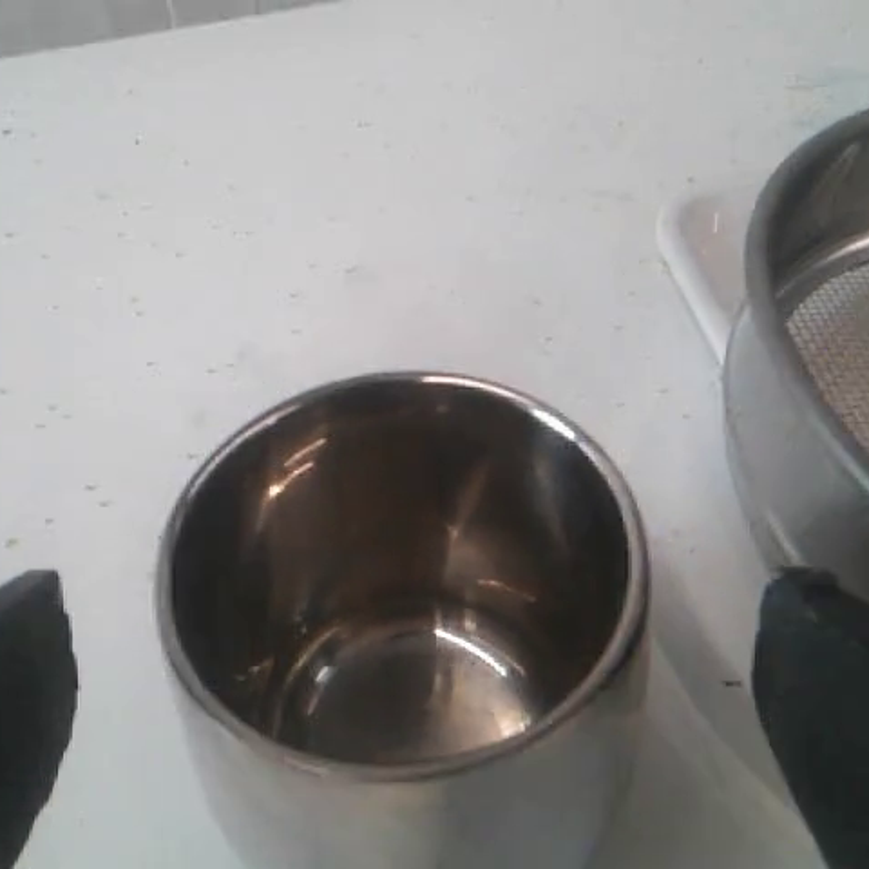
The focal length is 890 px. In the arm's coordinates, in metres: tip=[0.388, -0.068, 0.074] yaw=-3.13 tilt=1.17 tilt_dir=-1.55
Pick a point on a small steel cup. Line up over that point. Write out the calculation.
Small steel cup: at (337, 696)
Going straight down, the gripper lands at: (422, 847)
Error right in the picture ≈ -0.018 m
Error up in the picture ≈ 0.027 m
Picture right, in the arm's axes = (cos(yaw), sin(yaw)) = (cos(-3.13), sin(-3.13)) = (-1.000, -0.012)
Picture up, in the arm's axes = (-sin(yaw), cos(yaw)) = (0.012, -1.000)
Move = error right × picture right + error up × picture up = -0.018 × (-1.000, -0.012) + 0.027 × (0.012, -1.000) = (0.018, -0.027) m
Goal = tip + move = (0.388, -0.068) + (0.018, -0.027) = (0.406, -0.095) m
Distance to move = √(0.018² + (-0.027)²) = 0.032 m
Lined up before moving (within 0.02 m)? 0.032 ≥ 0.02, so no
